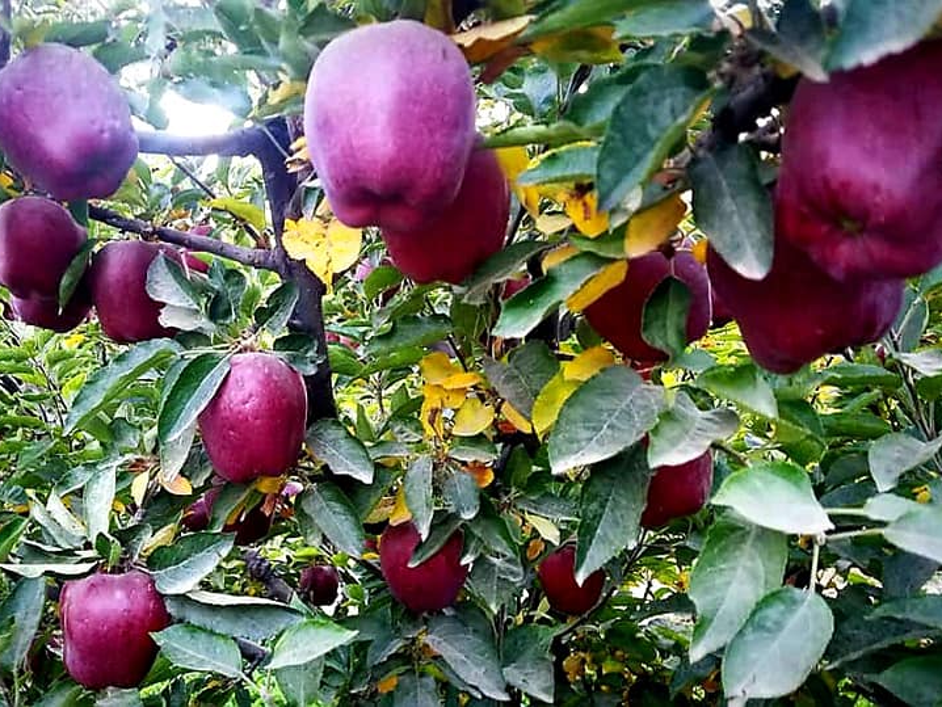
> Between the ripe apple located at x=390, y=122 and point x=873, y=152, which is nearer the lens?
point x=873, y=152
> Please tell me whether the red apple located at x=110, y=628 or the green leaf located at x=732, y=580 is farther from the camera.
the red apple
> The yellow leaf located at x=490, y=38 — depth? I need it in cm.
52.9 centimetres
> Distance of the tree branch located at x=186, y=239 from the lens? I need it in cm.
81.4 centimetres
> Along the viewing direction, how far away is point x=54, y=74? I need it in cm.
64.5 centimetres
